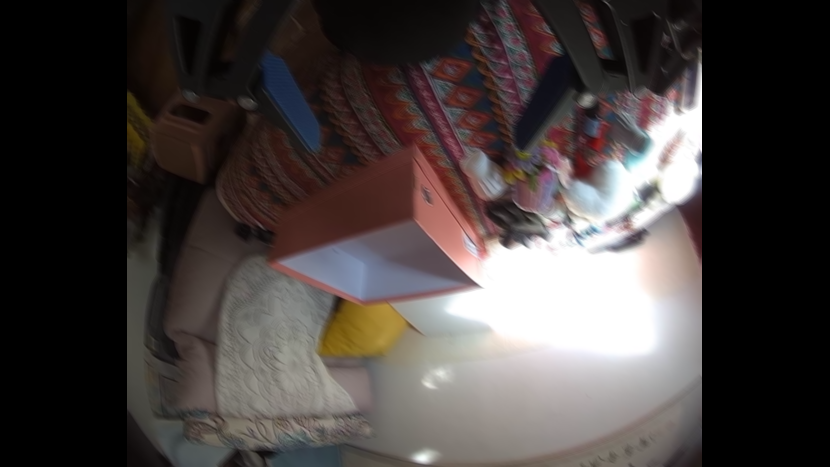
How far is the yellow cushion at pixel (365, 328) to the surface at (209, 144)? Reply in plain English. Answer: It comes to 819 millimeters.
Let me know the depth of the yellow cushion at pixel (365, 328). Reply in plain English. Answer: Approximately 819 millimeters.
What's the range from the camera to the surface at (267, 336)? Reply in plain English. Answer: It's about 594 millimeters away.
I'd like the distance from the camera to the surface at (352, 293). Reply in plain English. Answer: That's 644 millimeters.
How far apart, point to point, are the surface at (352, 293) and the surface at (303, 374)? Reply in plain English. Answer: I'd say 347 millimeters.
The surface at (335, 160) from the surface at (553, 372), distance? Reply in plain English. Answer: The distance is about 928 millimeters.
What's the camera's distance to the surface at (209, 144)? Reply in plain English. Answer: The depth is 595 millimeters.
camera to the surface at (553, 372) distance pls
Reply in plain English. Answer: Looks like 706 millimeters.
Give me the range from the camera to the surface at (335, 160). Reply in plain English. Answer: Looks like 361 millimeters.
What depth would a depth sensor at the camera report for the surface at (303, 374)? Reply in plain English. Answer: Somewhere near 660 millimeters.
